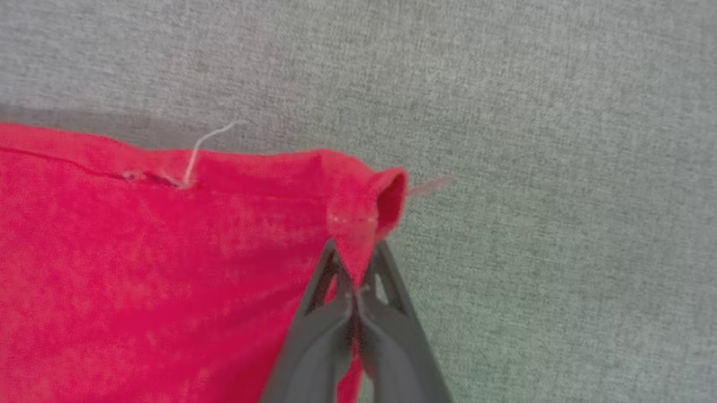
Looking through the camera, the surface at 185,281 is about 5 inches away.
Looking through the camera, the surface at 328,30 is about 5 inches away.
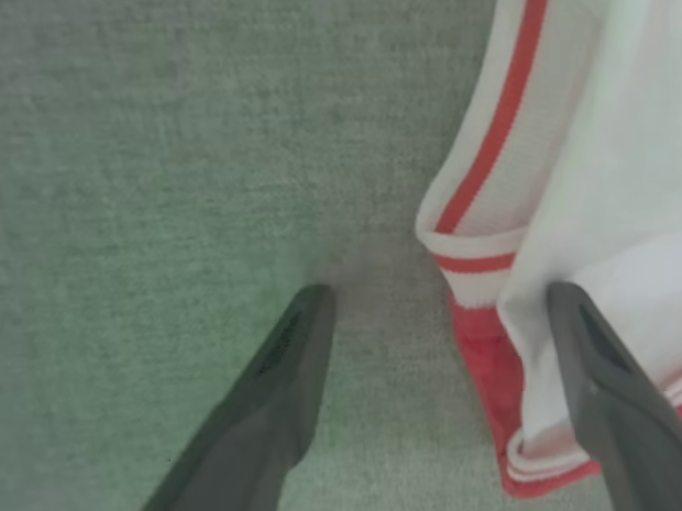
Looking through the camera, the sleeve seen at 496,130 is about 3 inches away.
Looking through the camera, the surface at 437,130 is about 4 inches away.
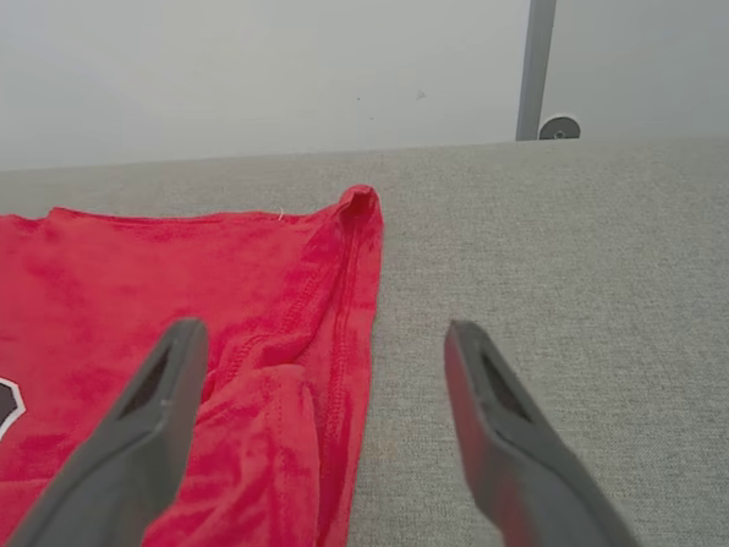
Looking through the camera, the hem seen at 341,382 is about 10 inches away.
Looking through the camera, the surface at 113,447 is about 3 inches away.
